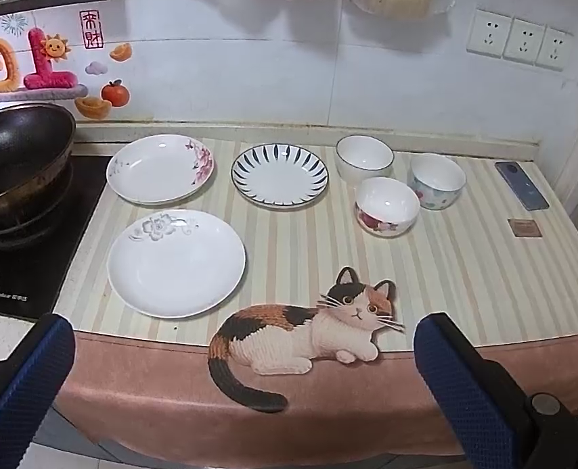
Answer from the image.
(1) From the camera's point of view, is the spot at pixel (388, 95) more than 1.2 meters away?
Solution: no
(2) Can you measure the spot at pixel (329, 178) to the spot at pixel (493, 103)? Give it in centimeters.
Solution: 41.7 centimeters
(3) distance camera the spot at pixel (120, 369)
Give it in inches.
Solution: 19.5 inches
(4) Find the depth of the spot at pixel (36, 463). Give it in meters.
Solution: 0.979 meters
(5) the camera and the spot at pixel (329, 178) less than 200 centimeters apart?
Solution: yes
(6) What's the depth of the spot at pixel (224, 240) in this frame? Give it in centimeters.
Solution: 66.7 centimeters
